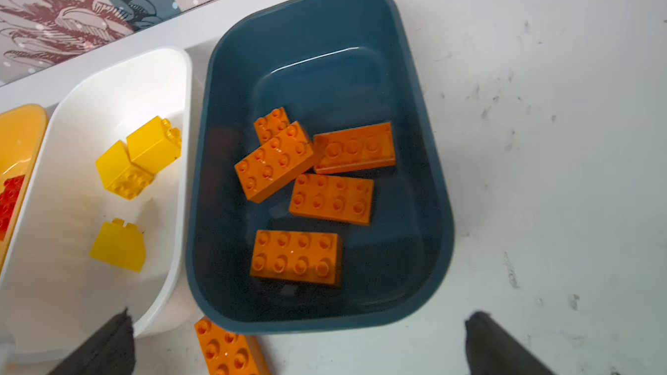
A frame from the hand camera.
For a loop over y counting down from height-1 in top-left-origin pixel coordinates, which is reached first, the orange lego located at (237,365) or the orange brick located at (289,255)? The orange lego.
If a horizontal line swept down the image from its top edge, which would it touch first, the orange brick located at (289,255) or the orange lego located at (237,365)? The orange brick.
